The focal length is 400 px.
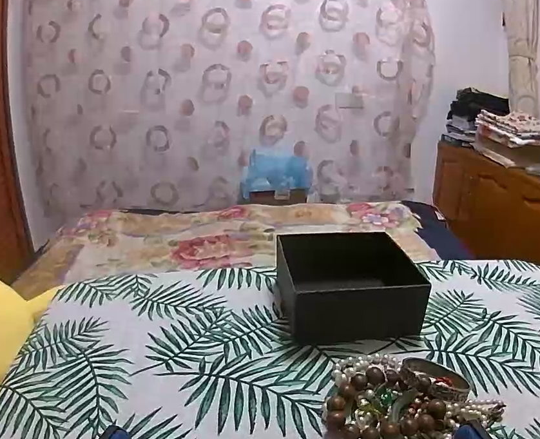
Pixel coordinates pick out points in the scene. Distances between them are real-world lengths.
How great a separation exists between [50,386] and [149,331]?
0.375 feet

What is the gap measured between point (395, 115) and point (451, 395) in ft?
7.126

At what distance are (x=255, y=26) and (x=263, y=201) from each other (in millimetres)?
990

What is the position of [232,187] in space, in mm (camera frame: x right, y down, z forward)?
(-212, -189, 2281)

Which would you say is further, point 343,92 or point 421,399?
point 343,92

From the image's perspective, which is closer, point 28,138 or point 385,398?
point 385,398

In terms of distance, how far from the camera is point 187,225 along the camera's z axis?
1475 mm

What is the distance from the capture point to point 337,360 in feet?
1.067

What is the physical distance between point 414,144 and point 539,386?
7.284 ft

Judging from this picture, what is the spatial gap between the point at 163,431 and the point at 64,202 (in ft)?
7.465

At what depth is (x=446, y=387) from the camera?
9.73 inches

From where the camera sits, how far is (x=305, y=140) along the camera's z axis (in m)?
2.250

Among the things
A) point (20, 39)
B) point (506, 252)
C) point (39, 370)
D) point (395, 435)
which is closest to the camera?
point (395, 435)

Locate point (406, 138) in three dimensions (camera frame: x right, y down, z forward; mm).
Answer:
(783, -508, 2224)

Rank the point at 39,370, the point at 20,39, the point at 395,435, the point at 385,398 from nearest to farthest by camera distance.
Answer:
the point at 395,435
the point at 385,398
the point at 39,370
the point at 20,39

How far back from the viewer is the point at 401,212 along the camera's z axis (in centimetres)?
157.8

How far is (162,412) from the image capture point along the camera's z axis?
0.267 metres

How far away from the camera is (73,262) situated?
1.115 metres

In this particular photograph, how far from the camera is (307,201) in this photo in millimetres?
2301

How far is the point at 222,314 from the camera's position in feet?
1.297

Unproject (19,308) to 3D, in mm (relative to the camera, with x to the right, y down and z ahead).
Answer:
(-478, 138, 633)

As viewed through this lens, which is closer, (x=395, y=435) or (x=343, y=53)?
(x=395, y=435)

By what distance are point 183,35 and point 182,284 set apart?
1924mm
